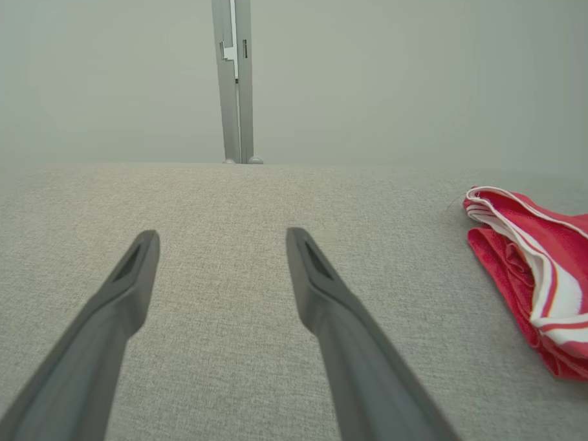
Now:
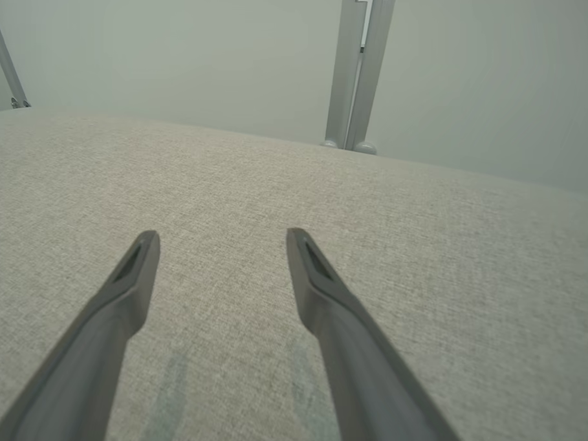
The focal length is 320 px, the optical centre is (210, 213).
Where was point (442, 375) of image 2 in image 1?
[274, 247]
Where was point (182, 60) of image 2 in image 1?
[101, 111]
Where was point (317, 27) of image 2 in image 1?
[202, 79]
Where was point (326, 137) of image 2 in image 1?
[226, 157]
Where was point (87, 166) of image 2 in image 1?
[61, 198]
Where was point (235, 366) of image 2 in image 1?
[186, 265]
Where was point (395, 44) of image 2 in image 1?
[257, 86]
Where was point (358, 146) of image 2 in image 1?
[250, 160]
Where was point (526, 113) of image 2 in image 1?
[346, 121]
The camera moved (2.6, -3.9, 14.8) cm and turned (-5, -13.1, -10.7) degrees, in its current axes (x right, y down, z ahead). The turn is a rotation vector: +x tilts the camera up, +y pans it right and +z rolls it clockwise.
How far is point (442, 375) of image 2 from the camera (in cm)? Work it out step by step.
Match in image 1: (274, 247)
Lens distortion: too large to triangulate
Depth ≈ 11.8 cm
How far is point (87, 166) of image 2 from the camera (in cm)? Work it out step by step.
Match in image 1: (61, 198)
Lens distortion: small
Without the rotation = (61, 198) rotated by (5, 13.1, 10.7) degrees = (149, 153)
Shift in x = 149 - 87 = 62 px
Pixels from centre = 149 - 210 = -61 px
Depth = (focal length × move right - pixels from centre × move ahead) / shift = (320 × 2.6 - (-61) × 14.8) / 62 = (832 - (-902.8)) / 62 = 1734.8 / 62 = 28.0 cm
